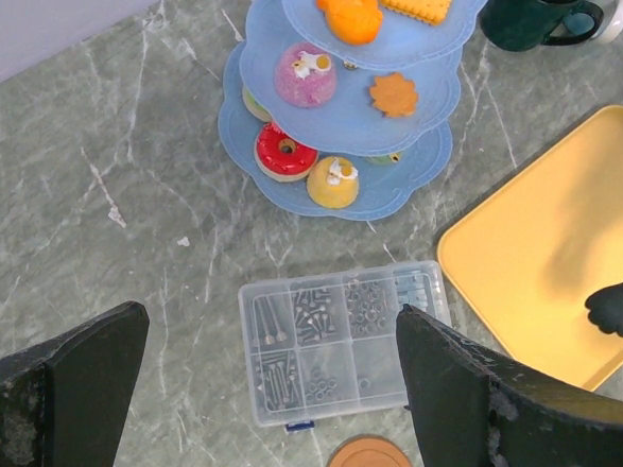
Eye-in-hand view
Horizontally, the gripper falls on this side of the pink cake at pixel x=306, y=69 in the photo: left
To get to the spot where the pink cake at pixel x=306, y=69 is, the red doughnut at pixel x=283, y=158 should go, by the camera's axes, 1.9 centimeters to the right, 5.3 centimeters up and 9.7 centimeters back.
